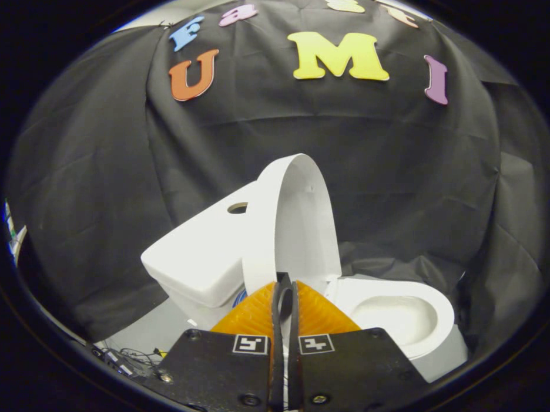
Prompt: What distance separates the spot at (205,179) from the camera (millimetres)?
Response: The camera is 1013 mm from the spot at (205,179).

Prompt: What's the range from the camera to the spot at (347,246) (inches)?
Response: 40.9 in.

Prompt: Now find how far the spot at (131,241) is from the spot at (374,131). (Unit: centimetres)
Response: Approximately 138.4 cm.

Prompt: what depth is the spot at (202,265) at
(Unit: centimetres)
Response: Its depth is about 16.6 cm.

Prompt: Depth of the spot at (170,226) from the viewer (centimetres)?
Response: 109.6 cm, roughly.

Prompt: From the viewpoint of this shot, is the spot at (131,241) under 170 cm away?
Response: yes

